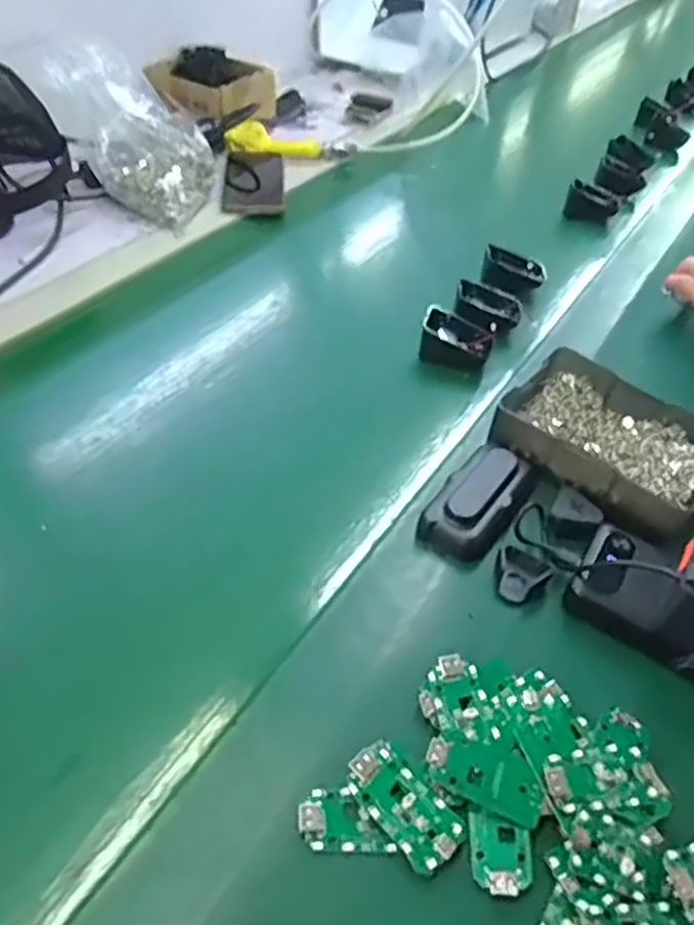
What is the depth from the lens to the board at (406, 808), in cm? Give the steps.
Edges: (358, 752), (450, 860)
True span across the view ~ 7.3 cm
Span in pixels = sqrt((450 - 358)**2 + (860 - 752)**2) = 142 px
Focal length ~ 690 px
Distance = focal length * true span / span in pixels = 690 * 7.3 / 142 = 35.5 cm
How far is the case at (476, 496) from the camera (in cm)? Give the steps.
Edges: (516, 455), (437, 554)
True span across the view ~ 9.3 cm
Span in pixels = sqrt((516 - 437)**2 + (554 - 455)**2) = 127 px
Distance = focal length * true span / span in pixels = 690 * 9.3 / 127 = 50.5 cm
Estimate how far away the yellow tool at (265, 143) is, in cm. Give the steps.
Edges: (225, 134), (322, 146)
True span across the view ~ 13.7 cm
Span in pixels = sqrt((322 - 225)**2 + (146 - 134)**2) = 98 px
Distance = focal length * true span / span in pixels = 690 * 13.7 / 98 = 96.5 cm
